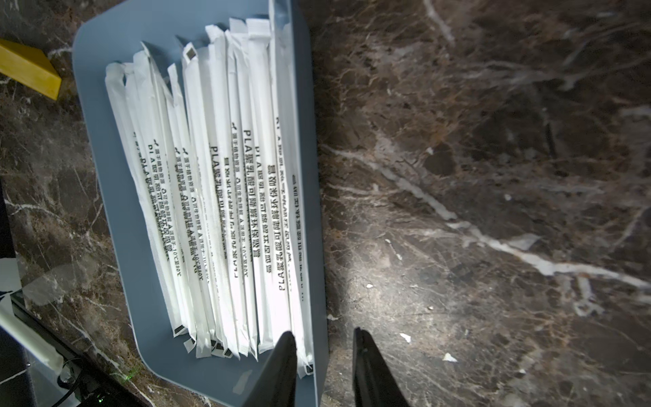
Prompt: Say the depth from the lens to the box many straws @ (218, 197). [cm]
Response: 18.7 centimetres

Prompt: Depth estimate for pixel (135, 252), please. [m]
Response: 0.207 metres

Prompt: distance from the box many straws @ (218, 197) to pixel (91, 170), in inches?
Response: 8.0 inches

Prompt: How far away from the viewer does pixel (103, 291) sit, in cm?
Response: 30.5 centimetres

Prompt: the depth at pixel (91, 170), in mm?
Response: 265 millimetres

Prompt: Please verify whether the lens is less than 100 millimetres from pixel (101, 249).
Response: no

